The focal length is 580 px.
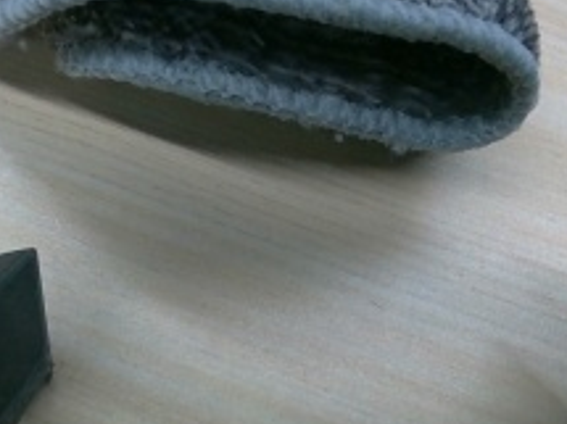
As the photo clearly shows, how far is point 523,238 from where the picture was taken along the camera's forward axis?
116mm

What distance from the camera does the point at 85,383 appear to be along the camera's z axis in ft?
0.311

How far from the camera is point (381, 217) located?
115 mm

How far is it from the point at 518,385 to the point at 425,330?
1.9cm

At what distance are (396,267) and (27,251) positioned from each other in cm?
6.6

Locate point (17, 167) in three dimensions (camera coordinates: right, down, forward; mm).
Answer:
(-52, -9, 112)

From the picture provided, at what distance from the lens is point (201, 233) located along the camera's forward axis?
0.360 feet

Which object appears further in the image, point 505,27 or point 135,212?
point 135,212

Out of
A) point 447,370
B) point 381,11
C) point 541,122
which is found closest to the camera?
point 381,11

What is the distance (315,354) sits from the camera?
10.1 centimetres

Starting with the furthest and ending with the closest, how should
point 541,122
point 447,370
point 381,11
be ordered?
point 541,122 → point 447,370 → point 381,11

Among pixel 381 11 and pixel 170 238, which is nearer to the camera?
pixel 381 11

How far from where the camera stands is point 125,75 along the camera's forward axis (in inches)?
3.67

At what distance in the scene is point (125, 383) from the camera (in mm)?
96

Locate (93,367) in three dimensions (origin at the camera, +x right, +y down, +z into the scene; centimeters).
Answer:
(-3.2, 2.7, 9.6)

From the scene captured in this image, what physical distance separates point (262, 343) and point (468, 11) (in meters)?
0.063

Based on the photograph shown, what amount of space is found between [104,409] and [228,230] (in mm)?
39

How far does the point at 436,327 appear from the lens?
0.348ft

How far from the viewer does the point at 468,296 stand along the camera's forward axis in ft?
0.359

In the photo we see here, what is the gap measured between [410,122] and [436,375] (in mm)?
46

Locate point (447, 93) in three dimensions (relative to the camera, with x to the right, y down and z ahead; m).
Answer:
(0.030, -0.022, 0.107)

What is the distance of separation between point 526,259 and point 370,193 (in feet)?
0.109

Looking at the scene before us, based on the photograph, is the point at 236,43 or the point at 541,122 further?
the point at 541,122
